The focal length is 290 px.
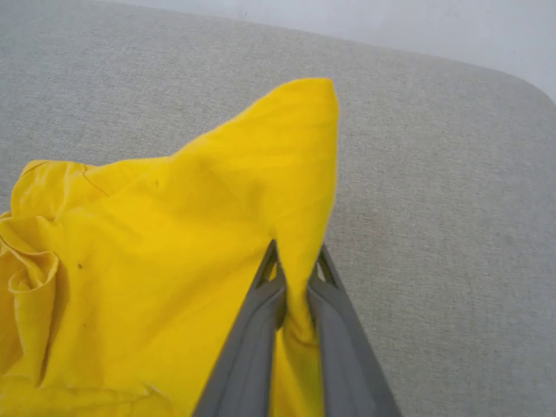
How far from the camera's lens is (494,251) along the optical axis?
0.213 meters

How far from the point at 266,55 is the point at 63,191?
0.231 m

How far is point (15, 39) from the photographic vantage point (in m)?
0.307

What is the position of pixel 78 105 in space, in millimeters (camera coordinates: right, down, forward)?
(-176, -91, 258)

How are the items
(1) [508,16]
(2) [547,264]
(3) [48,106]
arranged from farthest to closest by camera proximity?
(1) [508,16]
(3) [48,106]
(2) [547,264]

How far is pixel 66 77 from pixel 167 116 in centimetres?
11.4

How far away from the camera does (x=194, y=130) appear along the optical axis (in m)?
0.248

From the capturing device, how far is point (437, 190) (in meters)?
0.233

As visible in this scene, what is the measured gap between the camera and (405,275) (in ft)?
0.659

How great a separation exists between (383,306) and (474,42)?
1.496 ft

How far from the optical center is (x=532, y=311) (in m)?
0.196

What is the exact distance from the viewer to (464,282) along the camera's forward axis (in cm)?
20.1

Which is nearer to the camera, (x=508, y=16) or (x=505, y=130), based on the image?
(x=505, y=130)

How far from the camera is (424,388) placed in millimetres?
176

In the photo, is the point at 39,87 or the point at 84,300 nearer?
the point at 84,300

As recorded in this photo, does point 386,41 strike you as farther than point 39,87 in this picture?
Yes

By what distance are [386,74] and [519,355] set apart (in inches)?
11.14

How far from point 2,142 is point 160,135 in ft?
0.415

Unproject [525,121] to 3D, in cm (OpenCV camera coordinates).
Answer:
(27.3, -9.7, 28.9)

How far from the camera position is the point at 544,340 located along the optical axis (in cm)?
18.8

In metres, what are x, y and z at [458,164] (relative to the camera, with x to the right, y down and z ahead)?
(0.165, -0.041, 0.248)

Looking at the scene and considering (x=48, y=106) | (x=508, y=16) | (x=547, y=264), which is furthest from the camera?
(x=508, y=16)

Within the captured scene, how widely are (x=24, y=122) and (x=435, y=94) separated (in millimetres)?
390
